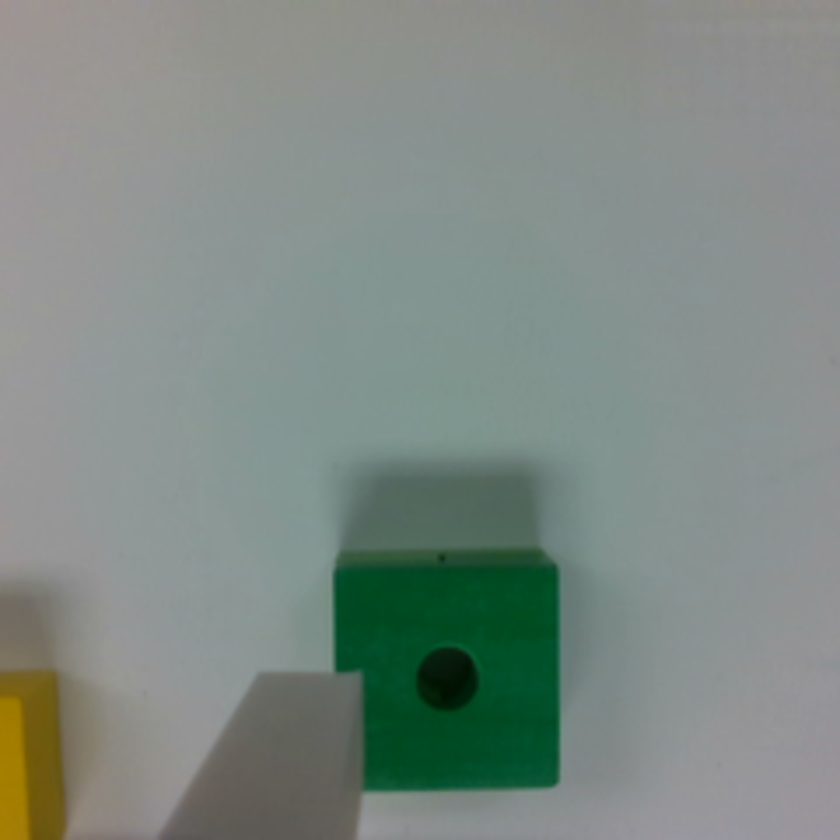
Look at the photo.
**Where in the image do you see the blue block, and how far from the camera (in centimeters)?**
I can't answer that: there isn't a blue block in the photo.

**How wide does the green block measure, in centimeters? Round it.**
Probably around 6 cm.

